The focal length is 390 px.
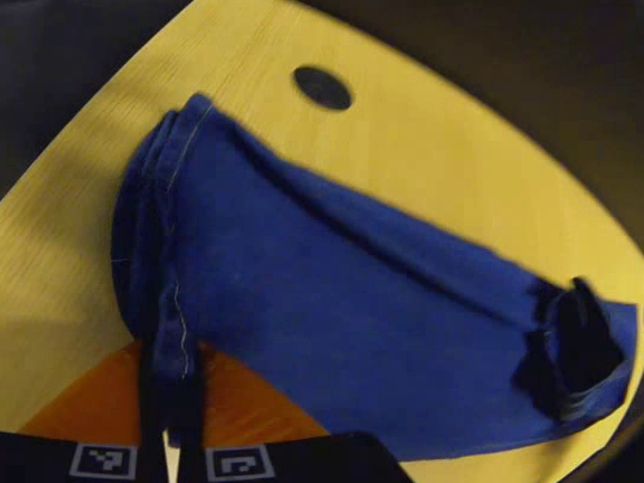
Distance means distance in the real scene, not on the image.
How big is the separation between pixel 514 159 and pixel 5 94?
54.1 cm

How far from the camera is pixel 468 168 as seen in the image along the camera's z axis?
1.121 ft

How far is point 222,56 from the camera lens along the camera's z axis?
0.263 metres

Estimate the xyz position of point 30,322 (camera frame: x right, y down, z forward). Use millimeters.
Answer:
(-131, 51, 142)

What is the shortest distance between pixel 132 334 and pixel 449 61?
38.5cm

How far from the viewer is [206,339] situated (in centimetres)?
18.0

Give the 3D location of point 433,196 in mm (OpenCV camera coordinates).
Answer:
(93, -37, 305)

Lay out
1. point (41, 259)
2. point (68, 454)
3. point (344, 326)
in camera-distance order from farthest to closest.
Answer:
point (344, 326)
point (41, 259)
point (68, 454)

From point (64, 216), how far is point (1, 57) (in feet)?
0.801

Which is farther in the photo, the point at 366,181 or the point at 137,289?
the point at 366,181

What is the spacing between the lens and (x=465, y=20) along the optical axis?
283mm

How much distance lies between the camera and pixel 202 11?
0.902 ft

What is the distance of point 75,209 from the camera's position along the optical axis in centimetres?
17.4

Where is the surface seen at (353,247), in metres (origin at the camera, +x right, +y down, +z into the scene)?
(0.020, 0.005, 0.246)

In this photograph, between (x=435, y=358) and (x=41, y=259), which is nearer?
(x=41, y=259)

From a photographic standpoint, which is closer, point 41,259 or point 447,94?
point 41,259

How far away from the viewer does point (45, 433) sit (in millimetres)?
72

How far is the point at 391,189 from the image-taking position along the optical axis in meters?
0.286

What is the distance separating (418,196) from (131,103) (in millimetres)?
224

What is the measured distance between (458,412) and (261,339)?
0.532 feet

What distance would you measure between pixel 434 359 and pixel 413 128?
0.214 metres

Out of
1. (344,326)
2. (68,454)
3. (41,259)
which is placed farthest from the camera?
(344,326)

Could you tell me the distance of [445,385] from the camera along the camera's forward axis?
0.238m
